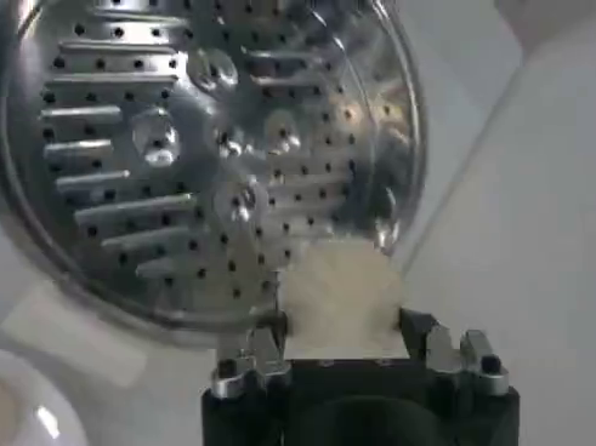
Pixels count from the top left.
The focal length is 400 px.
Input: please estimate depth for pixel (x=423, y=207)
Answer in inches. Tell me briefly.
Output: Roughly 22.5 in.
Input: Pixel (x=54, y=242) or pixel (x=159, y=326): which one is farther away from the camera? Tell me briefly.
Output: Farther: pixel (x=54, y=242)
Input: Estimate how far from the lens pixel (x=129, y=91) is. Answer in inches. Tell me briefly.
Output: Estimated at 11.9 in.
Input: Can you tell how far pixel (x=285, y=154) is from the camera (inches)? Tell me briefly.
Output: 13.7 in or so.
